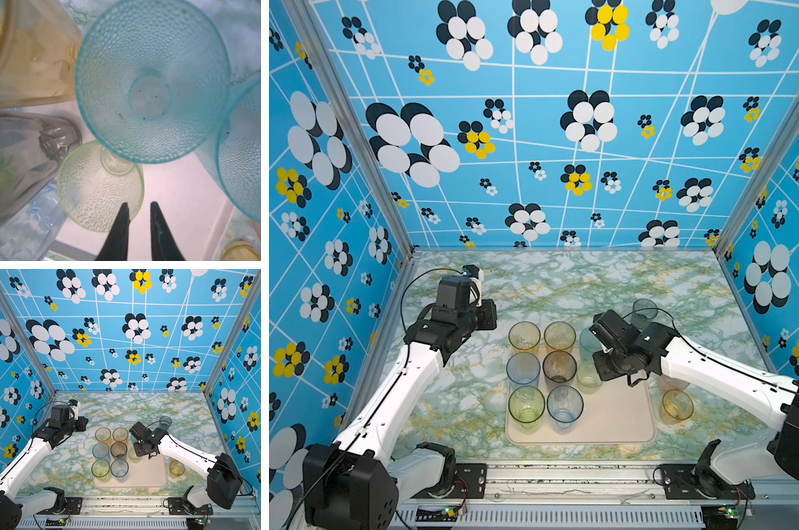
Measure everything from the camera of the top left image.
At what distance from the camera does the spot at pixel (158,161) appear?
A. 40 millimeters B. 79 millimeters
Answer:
B
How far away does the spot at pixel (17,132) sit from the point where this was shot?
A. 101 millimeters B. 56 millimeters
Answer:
A
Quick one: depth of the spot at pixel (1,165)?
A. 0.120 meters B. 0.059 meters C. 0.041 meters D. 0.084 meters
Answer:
D
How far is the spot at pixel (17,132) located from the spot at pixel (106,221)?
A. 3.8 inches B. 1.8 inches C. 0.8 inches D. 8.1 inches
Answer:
A
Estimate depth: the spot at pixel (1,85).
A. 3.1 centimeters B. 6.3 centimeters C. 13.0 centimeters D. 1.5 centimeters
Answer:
B
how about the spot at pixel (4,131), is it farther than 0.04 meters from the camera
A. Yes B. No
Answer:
A
